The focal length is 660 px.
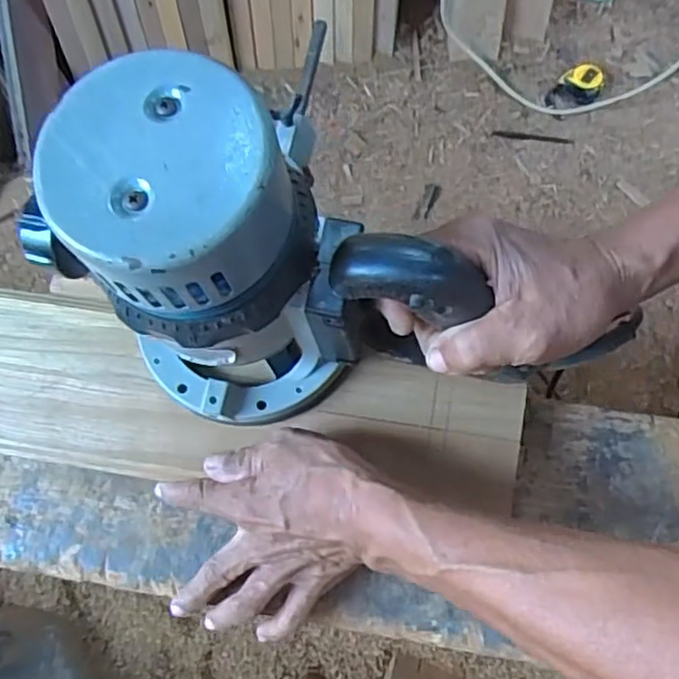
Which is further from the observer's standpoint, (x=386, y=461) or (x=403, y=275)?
(x=386, y=461)

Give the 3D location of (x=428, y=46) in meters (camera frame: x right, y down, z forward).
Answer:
(0.171, -0.556, 1.317)

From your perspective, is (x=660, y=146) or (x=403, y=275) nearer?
(x=403, y=275)

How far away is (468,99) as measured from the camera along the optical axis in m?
1.269

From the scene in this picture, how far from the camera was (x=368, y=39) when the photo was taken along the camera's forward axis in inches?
50.83

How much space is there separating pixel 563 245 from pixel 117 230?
0.723 feet

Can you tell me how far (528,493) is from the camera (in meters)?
0.452

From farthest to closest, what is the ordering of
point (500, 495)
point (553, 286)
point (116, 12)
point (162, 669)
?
1. point (116, 12)
2. point (162, 669)
3. point (500, 495)
4. point (553, 286)

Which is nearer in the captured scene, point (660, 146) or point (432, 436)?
point (432, 436)

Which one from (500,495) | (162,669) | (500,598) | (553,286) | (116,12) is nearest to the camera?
(500,598)

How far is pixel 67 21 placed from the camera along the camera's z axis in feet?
3.812

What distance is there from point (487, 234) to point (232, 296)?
5.32 inches

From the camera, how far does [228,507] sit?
40.6 cm

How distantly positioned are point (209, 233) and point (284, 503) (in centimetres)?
18.4

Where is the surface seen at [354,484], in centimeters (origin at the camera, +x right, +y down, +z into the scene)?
(0.9, 8.4, 37.2)

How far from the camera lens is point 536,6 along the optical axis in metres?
1.290

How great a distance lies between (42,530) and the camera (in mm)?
473

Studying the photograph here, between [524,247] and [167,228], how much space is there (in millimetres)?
179

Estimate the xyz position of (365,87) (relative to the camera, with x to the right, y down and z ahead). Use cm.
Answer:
(4.9, -47.1, 129.3)

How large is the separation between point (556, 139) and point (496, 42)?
217mm

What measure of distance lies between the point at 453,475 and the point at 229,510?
147 millimetres

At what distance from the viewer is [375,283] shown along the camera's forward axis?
333mm

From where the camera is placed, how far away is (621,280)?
34.4 cm
